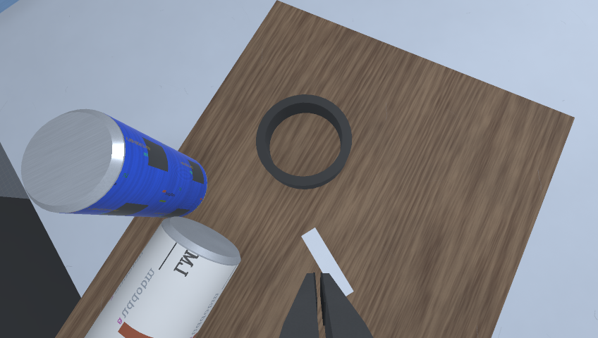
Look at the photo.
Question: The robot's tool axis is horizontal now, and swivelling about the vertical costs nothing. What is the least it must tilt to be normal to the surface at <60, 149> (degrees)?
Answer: 90 degrees.

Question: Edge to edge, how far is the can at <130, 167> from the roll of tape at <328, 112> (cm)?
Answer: 6 cm.

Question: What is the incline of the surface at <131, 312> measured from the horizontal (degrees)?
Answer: 4 degrees.

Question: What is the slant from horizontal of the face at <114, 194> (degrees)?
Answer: 90 degrees.

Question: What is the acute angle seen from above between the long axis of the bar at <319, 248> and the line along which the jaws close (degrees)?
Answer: 59 degrees.

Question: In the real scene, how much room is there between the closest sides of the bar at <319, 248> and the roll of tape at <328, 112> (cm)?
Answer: 4 cm.

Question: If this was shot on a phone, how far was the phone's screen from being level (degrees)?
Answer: 13 degrees.

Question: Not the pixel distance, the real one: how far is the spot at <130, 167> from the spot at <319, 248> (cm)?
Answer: 17 cm.

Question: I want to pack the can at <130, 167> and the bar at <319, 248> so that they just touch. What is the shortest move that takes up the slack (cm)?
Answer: 11 cm.

